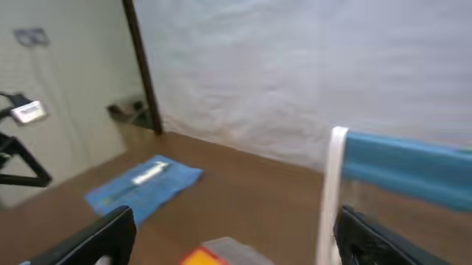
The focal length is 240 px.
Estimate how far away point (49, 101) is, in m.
1.546
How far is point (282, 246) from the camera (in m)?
0.518
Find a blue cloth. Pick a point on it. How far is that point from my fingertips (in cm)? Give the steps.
Where the fingertips would meet: at (235, 208), depth ≈ 9.9 cm
Blue cloth: at (422, 170), depth ≈ 29.7 cm
Ahead = object depth − fingertip depth = 29.7 − 9.9 = 19.8 cm
Right of the fingertips ≈ 23.2 cm
Down from the fingertips ≈ 1.5 cm
Distance = √(ahead² + right² + down²) = √(19.8² + 23.2² + 1.5²) = 30.5 cm
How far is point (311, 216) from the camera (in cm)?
58.4
